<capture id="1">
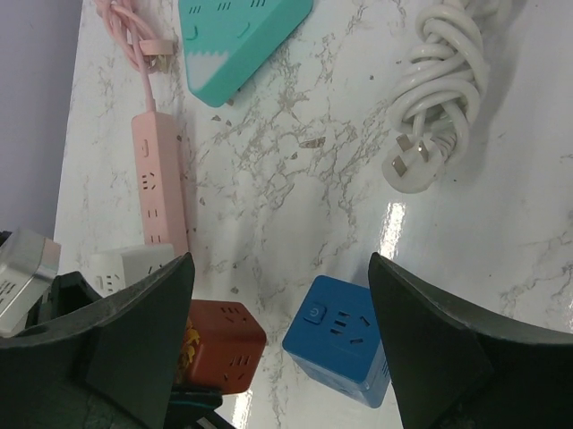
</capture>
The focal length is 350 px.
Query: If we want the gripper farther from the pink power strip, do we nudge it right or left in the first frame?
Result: right
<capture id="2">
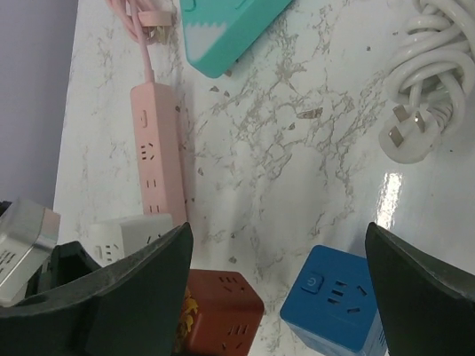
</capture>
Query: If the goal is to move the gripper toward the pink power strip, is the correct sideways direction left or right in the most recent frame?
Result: left
